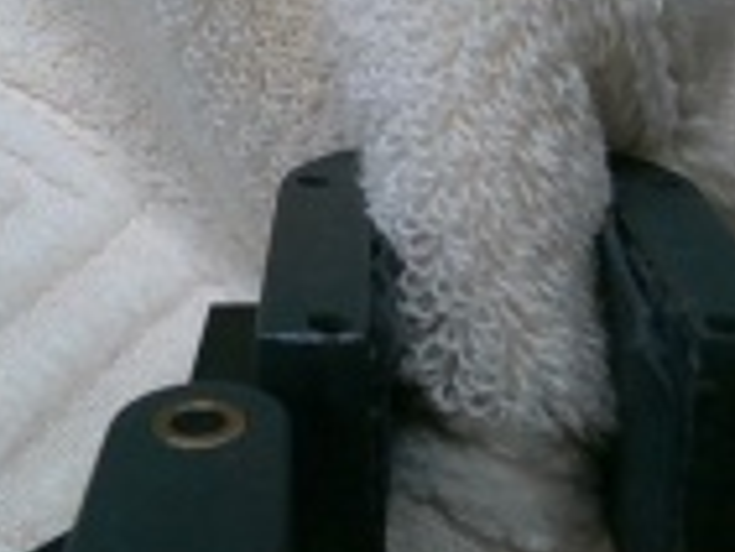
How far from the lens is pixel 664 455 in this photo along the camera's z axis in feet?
0.256

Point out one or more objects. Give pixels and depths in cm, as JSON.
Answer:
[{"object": "towel", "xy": [59, 148], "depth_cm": 12.7}]

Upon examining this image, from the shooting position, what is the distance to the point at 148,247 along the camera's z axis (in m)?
0.117

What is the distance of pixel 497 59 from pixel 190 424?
0.039 metres

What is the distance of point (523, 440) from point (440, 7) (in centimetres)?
3.5

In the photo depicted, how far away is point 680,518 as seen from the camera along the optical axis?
77 mm

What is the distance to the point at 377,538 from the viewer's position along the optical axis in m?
0.079

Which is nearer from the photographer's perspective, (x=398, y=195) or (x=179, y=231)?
(x=398, y=195)

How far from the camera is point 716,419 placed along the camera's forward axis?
0.242 ft

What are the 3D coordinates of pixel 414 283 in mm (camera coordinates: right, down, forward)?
(4, 0, 89)

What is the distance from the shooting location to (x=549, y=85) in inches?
3.55

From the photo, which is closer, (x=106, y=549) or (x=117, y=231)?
(x=106, y=549)

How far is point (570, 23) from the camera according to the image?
0.091 meters

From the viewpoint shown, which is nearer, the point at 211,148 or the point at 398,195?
the point at 398,195

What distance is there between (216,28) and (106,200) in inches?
0.93

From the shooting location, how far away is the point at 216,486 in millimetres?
64

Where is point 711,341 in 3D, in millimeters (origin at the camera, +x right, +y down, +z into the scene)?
(22, 4, 72)
